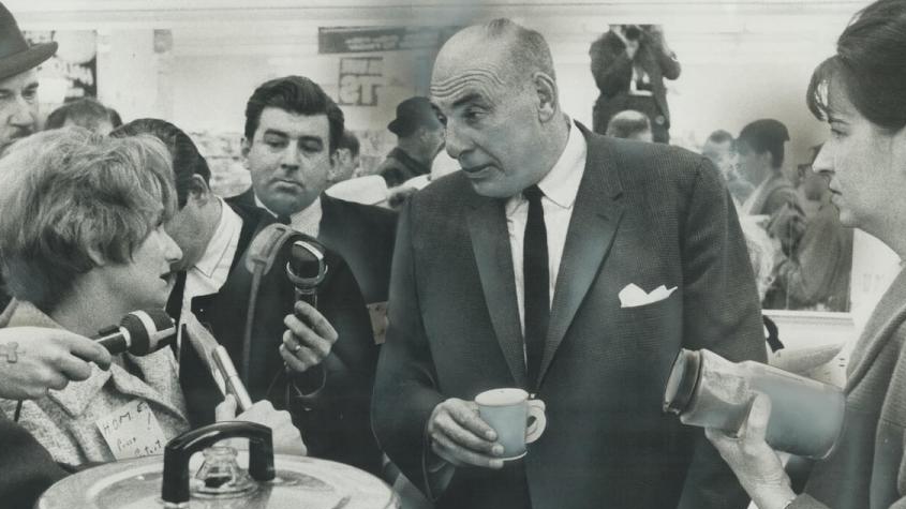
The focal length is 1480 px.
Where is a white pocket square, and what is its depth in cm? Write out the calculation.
Location: (642, 297)
Opposite edges: (620, 298), (676, 289)
Size in pixels = √((676 - 620)² + (298 - 289)²) = 57 px
Real size ≈ 7.3 cm
Distance from the camera = focal length × real size / size in pixels = 1480 × 7.3 / 57 = 189.5 cm
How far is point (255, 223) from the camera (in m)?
1.989
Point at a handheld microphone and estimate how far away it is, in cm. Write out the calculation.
Location: (138, 332)
Opposite edges: (94, 341), (173, 324)
Size in pixels = √((173 - 94)² + (341 - 324)²) = 81 px
Real size ≈ 10.7 cm
Distance from the camera = focal length × real size / size in pixels = 1480 × 10.7 / 81 = 195.5 cm
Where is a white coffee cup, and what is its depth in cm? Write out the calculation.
Location: (513, 419)
Opposite edges: (491, 389), (530, 442)
Size in pixels = √((530 - 491)² + (442 - 389)²) = 66 px
Real size ≈ 8.4 cm
Distance from the camera = focal length × real size / size in pixels = 1480 × 8.4 / 66 = 188.4 cm
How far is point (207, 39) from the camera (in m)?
1.947
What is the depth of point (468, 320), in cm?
195.9
